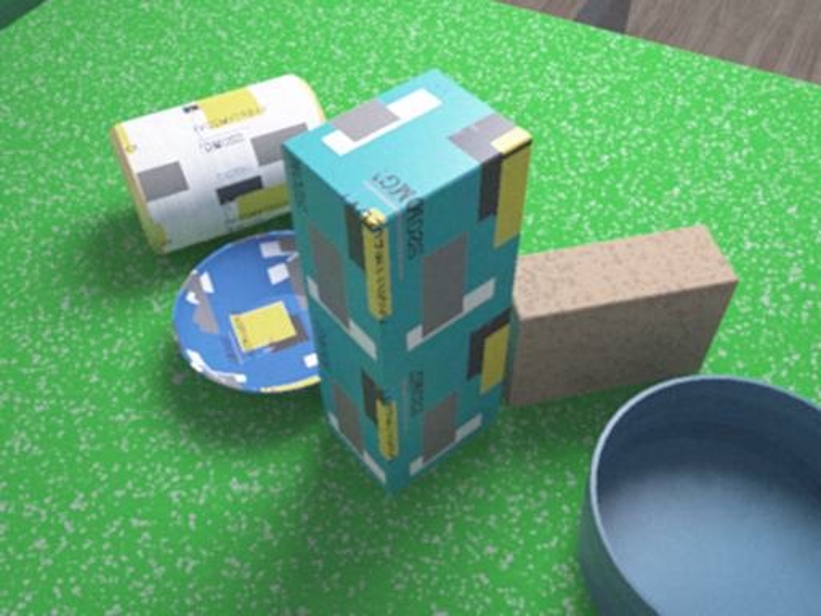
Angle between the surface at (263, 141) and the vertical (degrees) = 48
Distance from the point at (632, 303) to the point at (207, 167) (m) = 0.227
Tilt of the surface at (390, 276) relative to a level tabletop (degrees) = 90
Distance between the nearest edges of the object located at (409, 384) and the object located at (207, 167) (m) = 0.112
